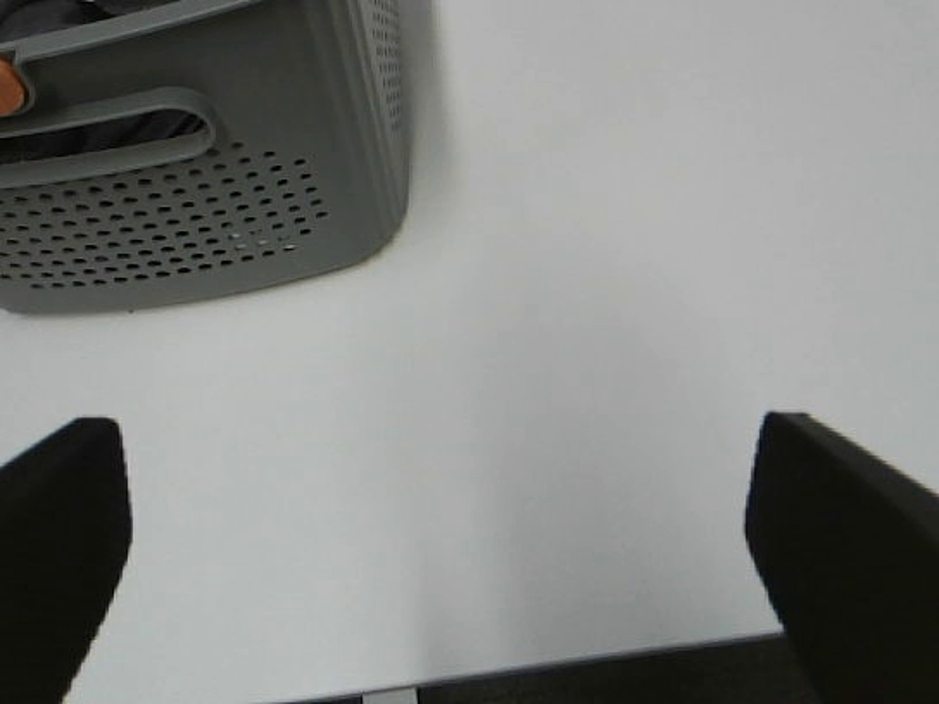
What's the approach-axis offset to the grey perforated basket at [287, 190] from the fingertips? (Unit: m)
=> 0.256 m
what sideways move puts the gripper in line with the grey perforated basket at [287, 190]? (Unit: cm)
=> Left: 6.2 cm
